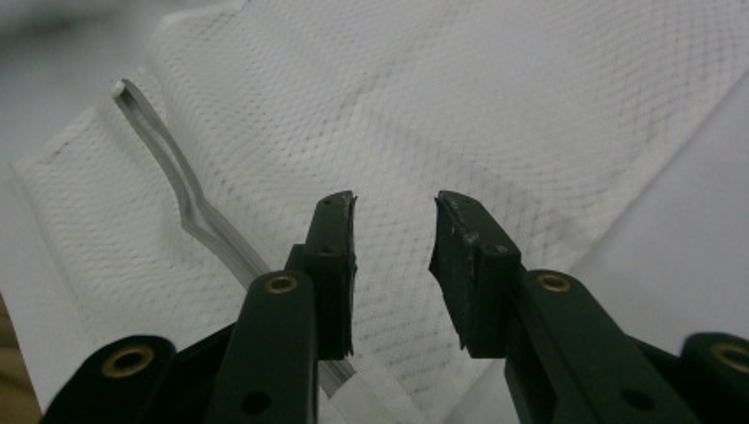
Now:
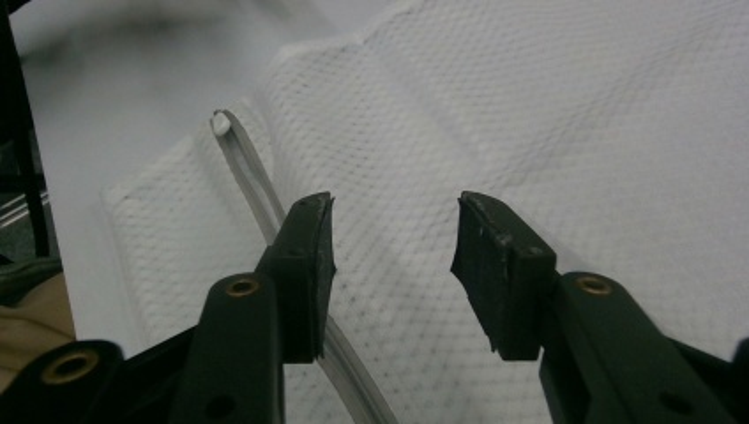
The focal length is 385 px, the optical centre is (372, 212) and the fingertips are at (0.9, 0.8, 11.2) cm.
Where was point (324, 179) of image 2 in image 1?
[223, 131]
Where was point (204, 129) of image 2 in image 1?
[104, 98]
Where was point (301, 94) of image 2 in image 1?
[189, 56]
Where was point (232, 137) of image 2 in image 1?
[129, 98]
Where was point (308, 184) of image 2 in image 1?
[206, 135]
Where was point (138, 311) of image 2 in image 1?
[59, 263]
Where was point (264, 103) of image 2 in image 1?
[155, 67]
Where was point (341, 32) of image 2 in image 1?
[224, 4]
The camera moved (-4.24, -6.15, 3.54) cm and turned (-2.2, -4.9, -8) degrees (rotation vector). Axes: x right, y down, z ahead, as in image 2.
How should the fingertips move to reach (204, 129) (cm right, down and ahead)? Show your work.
Same point in image 1: (104, 98)
Lens distortion: small
Without the rotation = (104, 98) rotated by (2.2, 4.9, 8) degrees = (165, 55)
Parallax in y = 55 - 129 = -74 px
Pixels from centre = 55 - 212 = -157 px
Depth = (focal length × move down - pixels from centre × move ahead) / parallax = (385 × (-6.15) - (-157) × 3.54) / (-74) = (-2367.75 - (-555.78)) / (-74) = -1811.97 / (-74) = 24.5 cm
Right of the camera = (x - centre x) × depth / focal length = (204 - 372) × 24.5 / 385 = -10.7 cm
Down from the camera = (y - centre y) × depth / focal length = (129 - 212) × 24.5 / 385 = -5.3 cm
Offset = (right, down, depth) - fingertips = (-10.7, -5.3, 24.5) - (0.9, 0.8, 11.2) = (-11.6, -6.1, 13.3) cm
If I closed now, would that point be between the fingertips? no
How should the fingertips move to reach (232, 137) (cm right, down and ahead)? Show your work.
Same point in image 1: (129, 98)
Lens distortion: small
Without the rotation = (129, 98) rotated by (2.2, 4.9, 8) degrees = (188, 58)
Parallax in y = 58 - 137 = -79 px
Pixels from centre = 58 - 212 = -154 px
Depth = (focal length × move down - pixels from centre × move ahead) / parallax = (385 × (-6.15) - (-154) × 3.54) / (-79) = (-2367.75 - (-545.16)) / (-79) = -1822.59 / (-79) = 23.1 cm
Right of the camera = (x - centre x) × depth / focal length = (232 - 372) × 23.1 / 385 = -8.4 cm
Down from the camera = (y - centre y) × depth / focal length = (137 - 212) × 23.1 / 385 = -4.5 cm
Offset = (right, down, depth) - fingertips = (-8.4, -4.5, 23.1) - (0.9, 0.8, 11.2) = (-9.3, -5.3, 11.9) cm
If I closed now, would that point be between the fingertips? no
